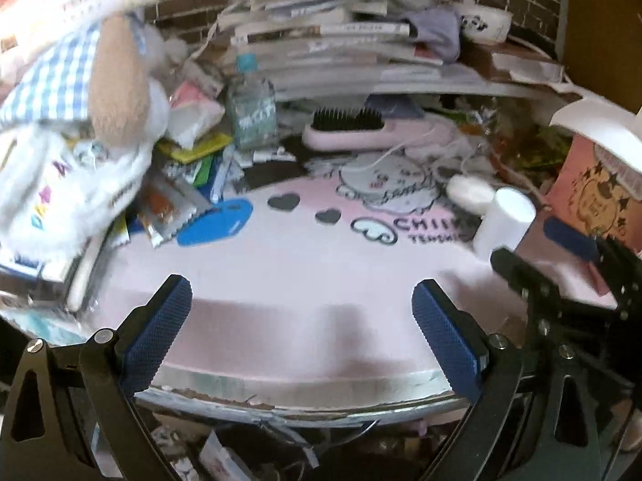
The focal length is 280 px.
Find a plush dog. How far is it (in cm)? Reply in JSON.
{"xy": [86, 106], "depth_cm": 15.1}
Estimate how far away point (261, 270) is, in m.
0.196
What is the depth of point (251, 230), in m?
0.226
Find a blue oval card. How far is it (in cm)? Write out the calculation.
Location: (217, 224)
Opposite edges: (178, 232), (252, 211)
Size in pixels = √((252 − 178)² + (232 − 211)²) = 77 px
Real size ≈ 6.7 cm
Depth = focal length × real size / size in pixels = 280 × 6.7 / 77 = 24.4 cm
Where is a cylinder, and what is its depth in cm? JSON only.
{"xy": [506, 219], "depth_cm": 16.5}
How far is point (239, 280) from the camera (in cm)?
18.8
